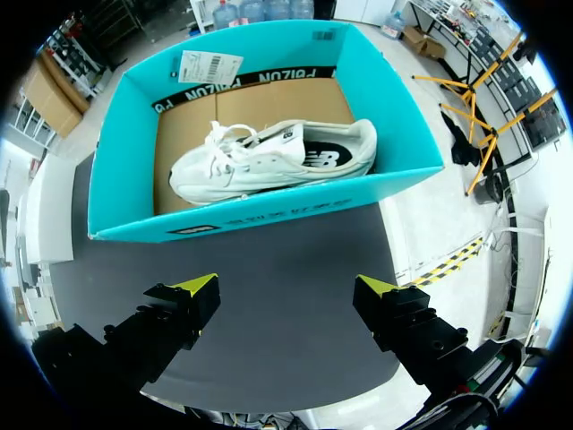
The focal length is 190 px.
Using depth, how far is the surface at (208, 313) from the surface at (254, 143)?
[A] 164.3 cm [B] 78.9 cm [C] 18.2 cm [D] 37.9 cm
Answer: C
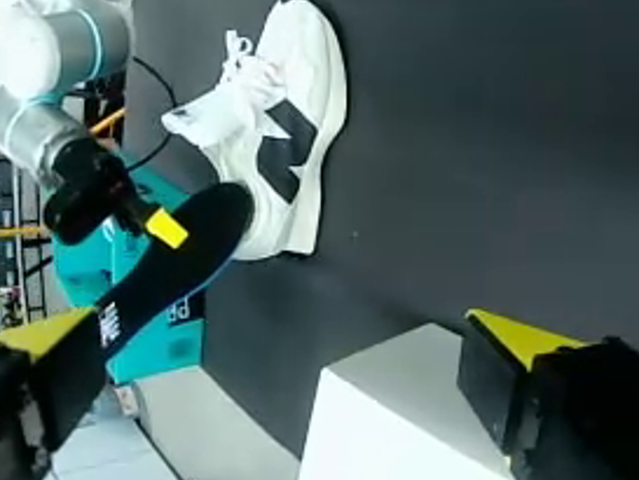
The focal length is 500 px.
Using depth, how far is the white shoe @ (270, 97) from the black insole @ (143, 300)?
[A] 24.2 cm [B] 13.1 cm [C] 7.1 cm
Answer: A
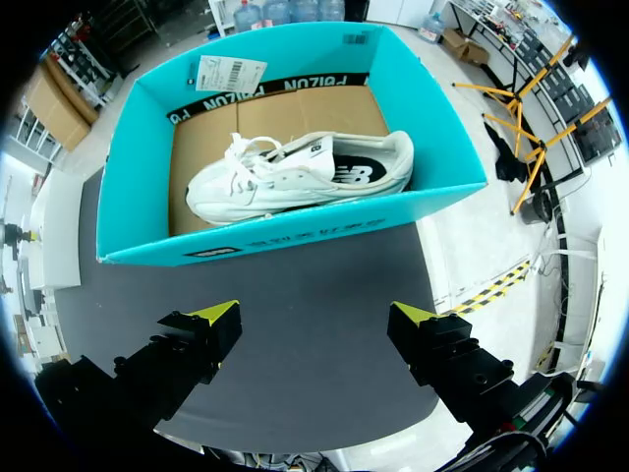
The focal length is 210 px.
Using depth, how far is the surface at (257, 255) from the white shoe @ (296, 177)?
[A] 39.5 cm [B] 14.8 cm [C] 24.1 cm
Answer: B
